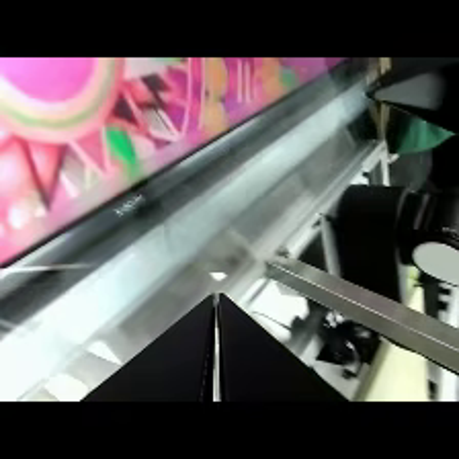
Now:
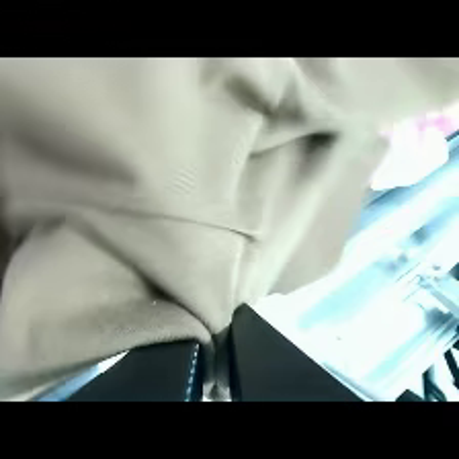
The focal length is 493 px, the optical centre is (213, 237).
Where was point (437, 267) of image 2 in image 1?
[282, 253]
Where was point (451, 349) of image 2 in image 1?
[314, 357]
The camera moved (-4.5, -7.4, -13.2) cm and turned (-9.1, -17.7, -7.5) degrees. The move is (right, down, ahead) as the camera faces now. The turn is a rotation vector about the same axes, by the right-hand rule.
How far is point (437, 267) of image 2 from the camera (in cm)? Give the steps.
In image 1: (282, 253)
Lens distortion: small
Corrected for the turn = (282, 253) rotated by (9.1, 17.7, 7.5) degrees = (453, 192)
Disparity in y = 192 - 267 = -75 px
Pixels from centre = 192 - 237 = -45 px
Depth = (focal length × move down - pixels from centre × move ahead) / disparity = (493 × (-7.4) - (-45) × (-13.2)) / (-75) = (-3648.2 - 594) / (-75) = -4242.2 / (-75) = 56.6 cm
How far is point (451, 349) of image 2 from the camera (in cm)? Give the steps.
In image 1: (314, 357)
Lens distortion: small
Corrected for the turn = (314, 357) rotated by (9.1, 17.7, 7.5) degrees = (470, 309)
Disparity in y = 309 - 349 = -40 px
Pixels from centre = 309 - 237 = 72 px
Depth = (focal length × move down - pixels from centre × move ahead) / disparity = (493 × (-7.4) - 72 × (-13.2)) / (-40) = (-3648.2 - (-950.4)) / (-40) = -2697.8 / (-40) = 67.4 cm
